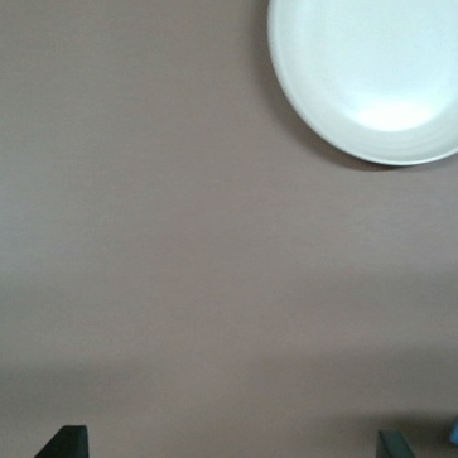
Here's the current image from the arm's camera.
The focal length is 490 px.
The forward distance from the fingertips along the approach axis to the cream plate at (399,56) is 24 cm.
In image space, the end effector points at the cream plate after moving up.
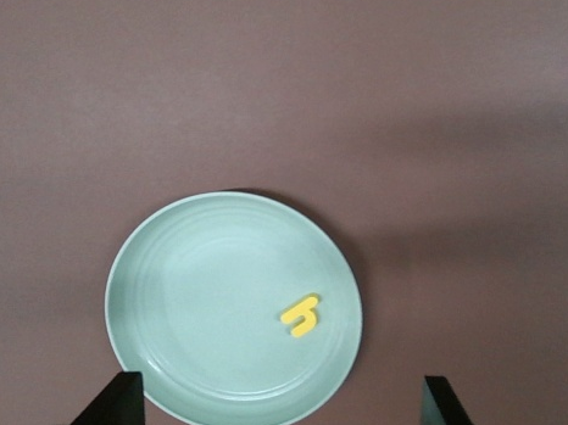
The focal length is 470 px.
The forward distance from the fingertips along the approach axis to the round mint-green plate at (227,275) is 22 cm.
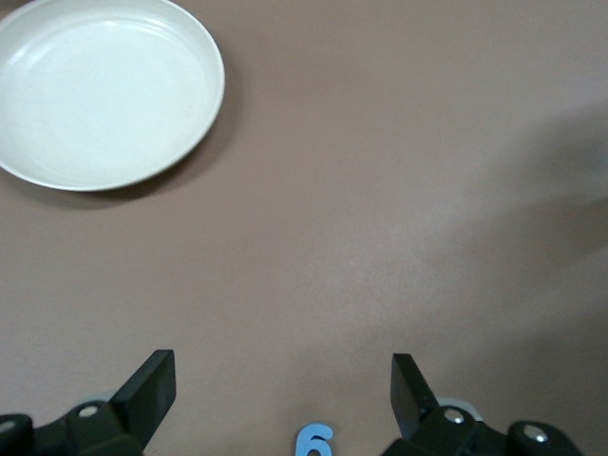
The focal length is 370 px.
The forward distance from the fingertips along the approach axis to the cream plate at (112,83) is 17 cm.
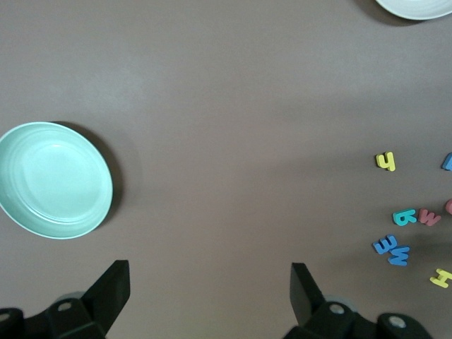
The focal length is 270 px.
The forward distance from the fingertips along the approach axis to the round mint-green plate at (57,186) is 30 cm.
